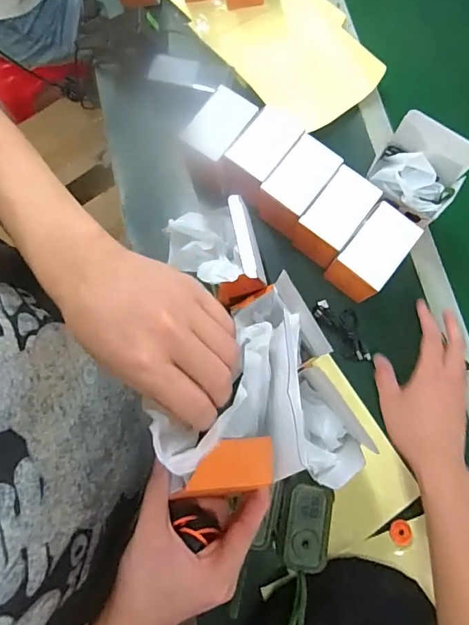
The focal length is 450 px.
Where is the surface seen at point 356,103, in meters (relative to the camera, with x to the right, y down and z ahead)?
(0.194, -0.334, 0.648)

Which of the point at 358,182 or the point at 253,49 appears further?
the point at 253,49

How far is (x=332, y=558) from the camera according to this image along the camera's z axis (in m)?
0.588

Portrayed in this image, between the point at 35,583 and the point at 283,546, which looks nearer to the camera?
the point at 35,583

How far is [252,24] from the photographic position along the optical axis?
0.648 m

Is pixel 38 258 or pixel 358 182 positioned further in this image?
pixel 358 182

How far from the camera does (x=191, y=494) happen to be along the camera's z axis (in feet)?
1.244

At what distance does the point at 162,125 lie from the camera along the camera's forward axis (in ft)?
2.093

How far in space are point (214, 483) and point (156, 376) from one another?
0.323 feet

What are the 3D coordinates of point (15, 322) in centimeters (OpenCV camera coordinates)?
(-12.8, 0.2, 27.6)

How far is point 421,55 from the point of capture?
42.16 inches

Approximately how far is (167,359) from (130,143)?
1.696 ft

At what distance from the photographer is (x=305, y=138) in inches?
21.25

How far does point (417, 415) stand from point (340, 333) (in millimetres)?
183

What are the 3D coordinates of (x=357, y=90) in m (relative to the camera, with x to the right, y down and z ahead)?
(0.194, -0.352, 0.641)

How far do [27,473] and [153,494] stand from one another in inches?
4.35

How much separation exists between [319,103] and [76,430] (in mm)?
590

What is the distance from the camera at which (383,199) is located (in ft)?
1.752

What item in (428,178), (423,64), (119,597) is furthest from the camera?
(423,64)

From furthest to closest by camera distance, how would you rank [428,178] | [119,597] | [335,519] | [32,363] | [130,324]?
[335,519], [428,178], [119,597], [32,363], [130,324]

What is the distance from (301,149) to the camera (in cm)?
53.7

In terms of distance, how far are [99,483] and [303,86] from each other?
612 mm

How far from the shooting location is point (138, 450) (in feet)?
1.209
